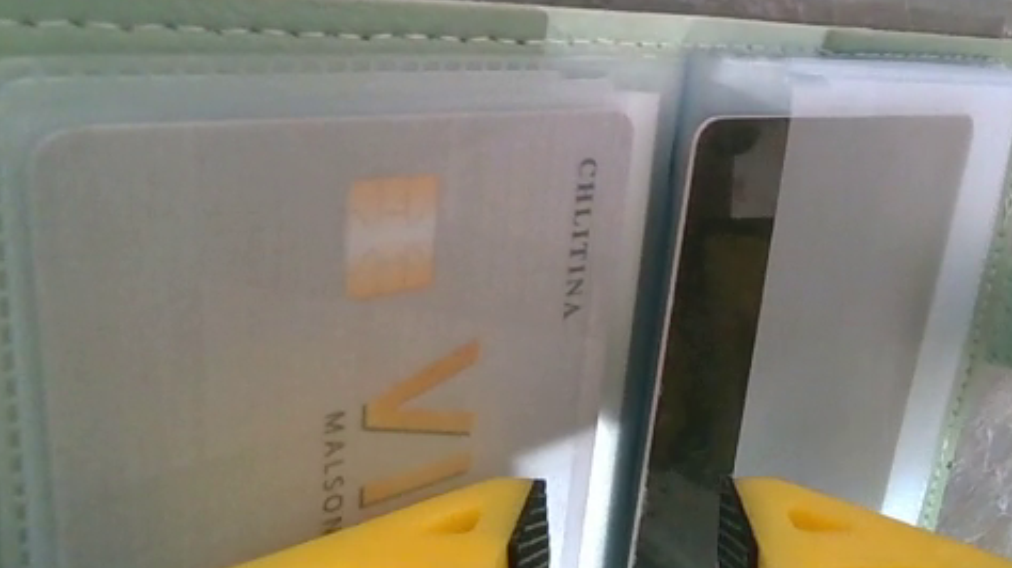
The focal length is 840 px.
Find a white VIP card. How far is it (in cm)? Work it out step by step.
Location: (317, 325)
Edges: (39, 405), (598, 405)
Apparent span = 598 - 39 = 559 px
Actual span ≈ 5.6 cm
Distance from the camera = focal length * actual span / apparent span = 840 * 5.6 / 559 = 8.4 cm
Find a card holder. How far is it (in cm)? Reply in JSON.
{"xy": [244, 212], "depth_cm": 7.3}
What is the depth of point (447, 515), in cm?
8.0
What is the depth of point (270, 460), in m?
0.08
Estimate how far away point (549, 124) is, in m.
0.09
